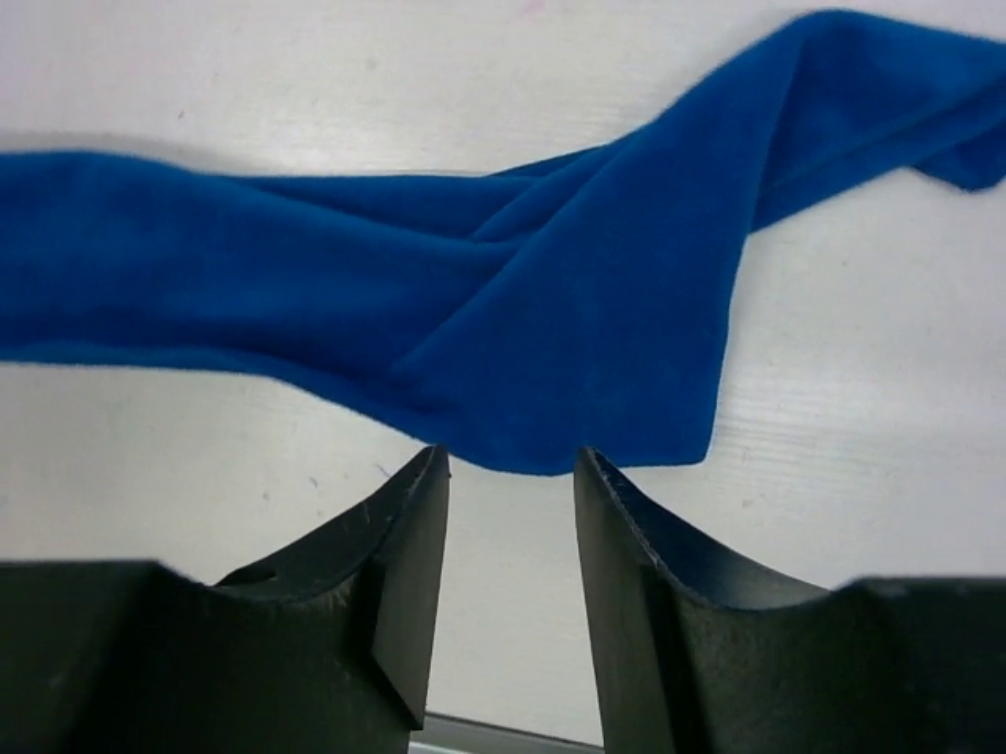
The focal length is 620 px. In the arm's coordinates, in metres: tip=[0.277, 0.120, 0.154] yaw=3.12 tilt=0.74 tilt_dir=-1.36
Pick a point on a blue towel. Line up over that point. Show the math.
Blue towel: at (522, 314)
Spot straight below the gripper: (570, 384)
Offset right in the picture ≈ -0.019 m
Offset up in the picture ≈ 0.030 m
Picture right, in the arm's axes = (cos(yaw), sin(yaw)) = (cos(3.12), sin(3.12)) = (-1.000, 0.022)
Picture up, in the arm's axes = (-sin(yaw), cos(yaw)) = (-0.022, -1.000)
Move = offset right × picture right + offset up × picture up = -0.019 × (-1.000, 0.022) + 0.030 × (-0.022, -1.000) = (0.018, -0.030) m
Target = tip + move = (0.277, 0.120) + (0.018, -0.030) = (0.295, 0.090) m
Distance to move = √(0.018² + (-0.030)²) = 0.035 m
Lined up already (within 0.02 m)? 0.035 ≥ 0.02, so no
